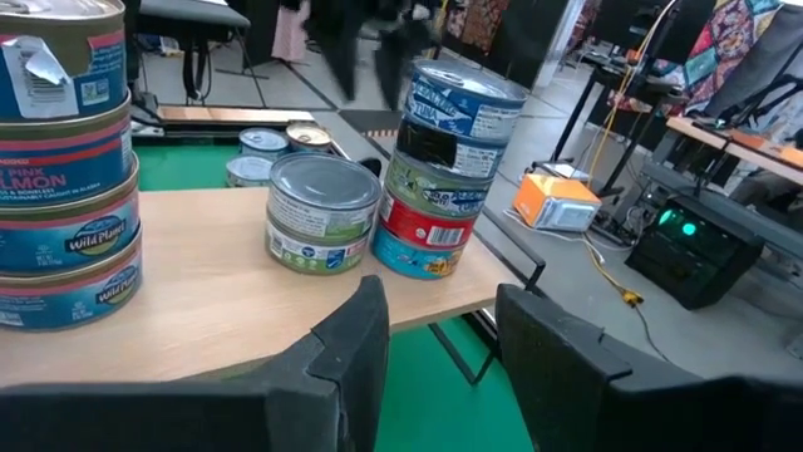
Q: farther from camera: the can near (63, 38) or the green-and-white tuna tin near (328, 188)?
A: The green-and-white tuna tin.
